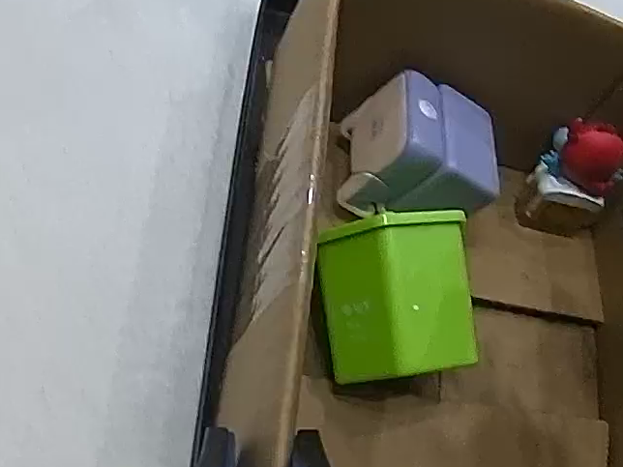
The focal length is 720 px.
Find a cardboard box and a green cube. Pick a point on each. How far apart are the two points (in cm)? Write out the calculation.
Cardboard box: pixel (576, 405), depth ≈ 24.5 cm
Green cube: pixel (394, 270), depth ≈ 20.1 cm
Gap in the image plane ≈ 9.2 cm
Depth gap = 24.5 - 20.1 = 4.4 cm
Total distance = sqrt(gap in the image plane^2 + depth gap^2) = sqrt(9.2^2 + 4.4^2) = 10.2 cm
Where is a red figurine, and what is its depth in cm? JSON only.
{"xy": [592, 152], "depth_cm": 24.1}
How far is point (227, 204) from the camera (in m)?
0.253
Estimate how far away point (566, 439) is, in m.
0.234
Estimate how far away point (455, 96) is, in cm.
24.2
